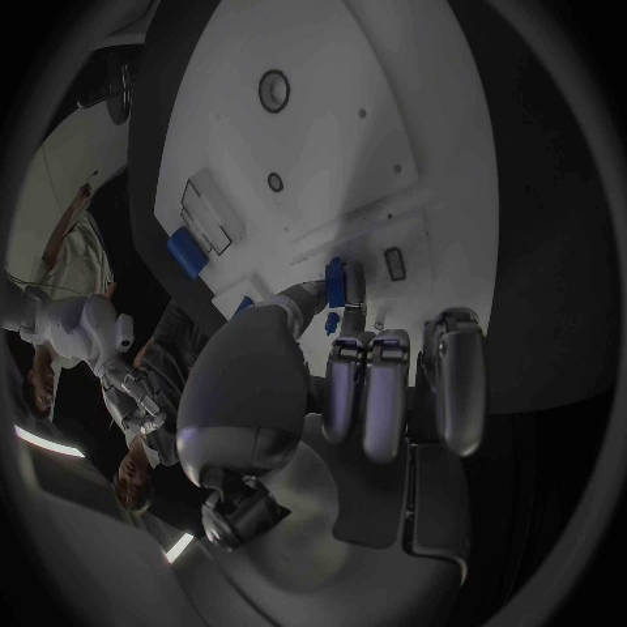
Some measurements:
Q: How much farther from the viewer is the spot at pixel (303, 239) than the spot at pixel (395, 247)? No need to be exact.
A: Roughly 4 centimetres.
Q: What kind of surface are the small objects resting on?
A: They are resting on a pale, smooth tabletop with a curved edge.
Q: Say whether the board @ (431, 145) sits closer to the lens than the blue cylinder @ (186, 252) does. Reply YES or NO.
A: YES
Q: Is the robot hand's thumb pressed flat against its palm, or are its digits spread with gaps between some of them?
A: The digits are spread, with clear gaps between some of them.
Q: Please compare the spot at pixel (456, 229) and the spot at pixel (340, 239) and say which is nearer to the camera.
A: The spot at pixel (456, 229).
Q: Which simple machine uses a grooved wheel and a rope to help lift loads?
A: A pulley uses a grooved wheel and a rope to help lift loads.
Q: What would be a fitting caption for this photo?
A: A robot hand reaches over a pale table with small blue objects while people stand nearby, seen through a fisheye lens.
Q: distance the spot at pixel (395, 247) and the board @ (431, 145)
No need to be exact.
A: Somewhere around 6 centimetres.
